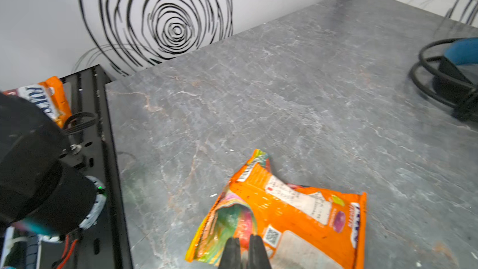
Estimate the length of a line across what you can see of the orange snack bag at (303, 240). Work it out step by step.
Actual size ≈ 14.1 cm
Edges: (214, 204), (363, 265)
Size in the image = √((363 - 214)² + (265 - 204)²) = 161 px
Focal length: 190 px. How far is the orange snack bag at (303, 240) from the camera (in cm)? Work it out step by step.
Depth = focal length × actual size / size in the image = 190 × 14.1 / 161 = 16.6 cm
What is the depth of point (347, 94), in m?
0.313
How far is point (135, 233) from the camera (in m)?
0.216
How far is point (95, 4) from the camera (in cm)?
35.8
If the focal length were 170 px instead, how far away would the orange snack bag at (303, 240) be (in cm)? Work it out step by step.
Depth = focal length × actual size / size in the image = 170 × 14.1 / 161 = 14.9 cm
